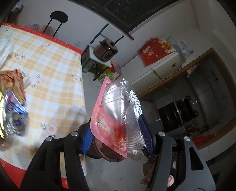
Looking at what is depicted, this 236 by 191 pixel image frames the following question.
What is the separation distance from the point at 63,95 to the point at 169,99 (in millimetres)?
3145

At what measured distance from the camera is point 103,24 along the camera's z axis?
1.011 meters

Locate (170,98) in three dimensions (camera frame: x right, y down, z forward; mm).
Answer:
(1790, 129, 2724)

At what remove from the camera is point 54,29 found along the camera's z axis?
79.3 centimetres

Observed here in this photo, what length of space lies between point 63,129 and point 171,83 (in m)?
2.094

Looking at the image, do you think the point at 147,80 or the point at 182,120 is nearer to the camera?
the point at 147,80

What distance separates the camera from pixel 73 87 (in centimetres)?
33.0

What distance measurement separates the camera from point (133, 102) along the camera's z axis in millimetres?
159

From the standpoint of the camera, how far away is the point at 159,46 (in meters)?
1.249

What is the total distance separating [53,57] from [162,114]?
3.268 m

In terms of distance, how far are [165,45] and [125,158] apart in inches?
77.22

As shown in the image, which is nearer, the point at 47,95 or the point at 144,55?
the point at 47,95

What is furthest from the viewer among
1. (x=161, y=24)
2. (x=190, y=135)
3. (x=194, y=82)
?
(x=194, y=82)

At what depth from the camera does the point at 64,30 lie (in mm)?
905

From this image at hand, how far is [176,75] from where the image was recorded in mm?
1459

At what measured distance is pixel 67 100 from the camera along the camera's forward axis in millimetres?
291

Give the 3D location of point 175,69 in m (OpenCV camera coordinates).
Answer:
(1.029, -0.453, 1.341)
